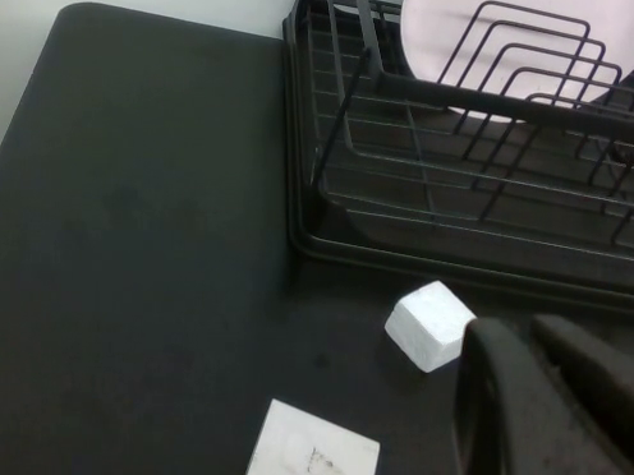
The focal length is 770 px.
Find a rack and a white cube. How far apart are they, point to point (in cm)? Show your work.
Rack: at (439, 178), depth ~ 55.8 cm
White cube: at (427, 322), depth ~ 42.1 cm
Offset across the image ~ 9.1 cm
Depth offset = 55.8 - 42.1 = 13.7 cm
Distance = sqrt(offset across the image**2 + depth offset**2) = sqrt(9.1**2 + 13.7**2) = 16.4 cm
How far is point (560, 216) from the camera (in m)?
0.550
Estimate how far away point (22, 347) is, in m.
0.395
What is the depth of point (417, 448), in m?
0.391
